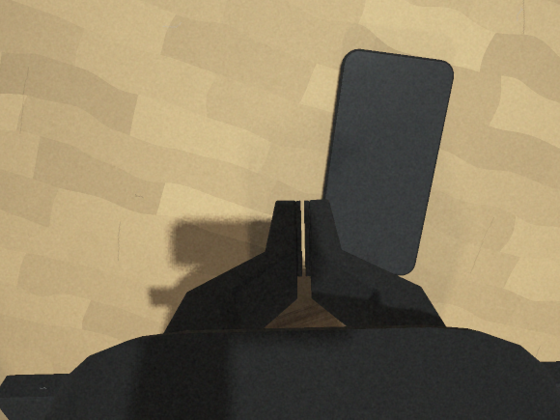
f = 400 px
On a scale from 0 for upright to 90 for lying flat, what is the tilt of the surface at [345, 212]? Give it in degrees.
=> around 90°
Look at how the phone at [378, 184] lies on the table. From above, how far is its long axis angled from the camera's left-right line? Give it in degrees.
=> around 84°
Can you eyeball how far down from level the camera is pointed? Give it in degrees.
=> around 73°
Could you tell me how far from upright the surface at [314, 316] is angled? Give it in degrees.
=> around 0°
